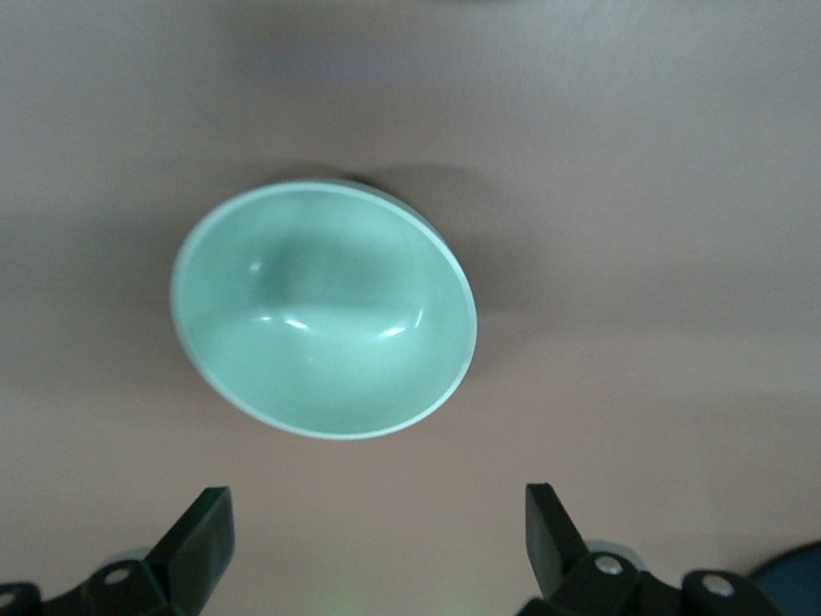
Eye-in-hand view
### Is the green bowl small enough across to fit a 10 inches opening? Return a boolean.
True

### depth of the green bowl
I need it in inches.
Roughly 11.1 inches

